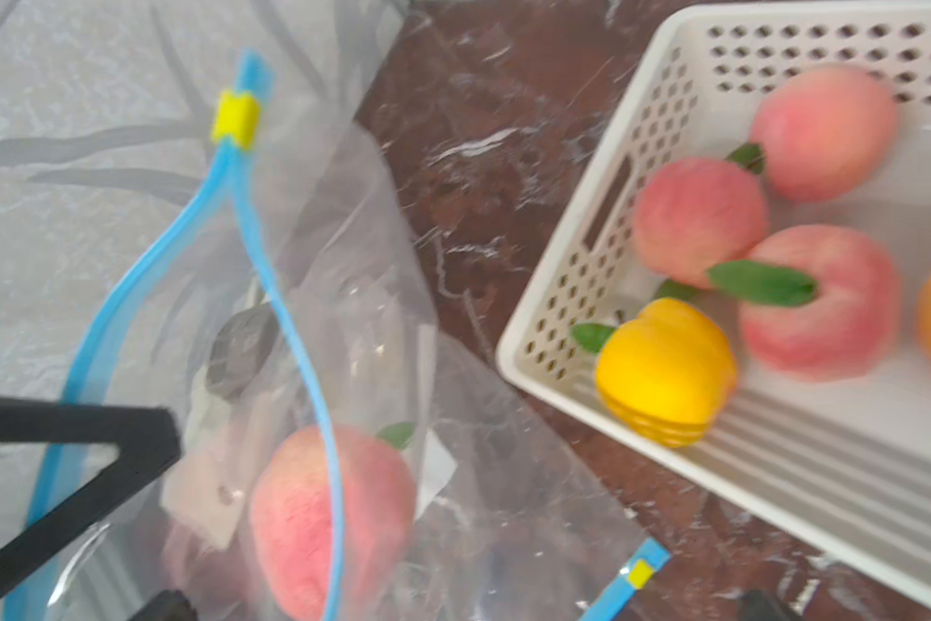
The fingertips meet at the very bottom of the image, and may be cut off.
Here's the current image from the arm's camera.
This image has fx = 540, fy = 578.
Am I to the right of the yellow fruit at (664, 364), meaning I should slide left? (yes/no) no
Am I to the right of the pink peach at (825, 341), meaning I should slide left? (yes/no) no
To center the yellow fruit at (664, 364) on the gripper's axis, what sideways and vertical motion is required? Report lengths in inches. It's 4.2in right and 2.7in down.
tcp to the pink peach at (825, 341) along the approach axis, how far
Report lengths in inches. 6.5in.
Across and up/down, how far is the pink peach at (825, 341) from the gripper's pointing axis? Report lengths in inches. You'd move 6.8in right and 1.7in down.
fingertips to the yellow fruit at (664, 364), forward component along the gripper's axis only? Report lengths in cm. Close to 18.4cm.
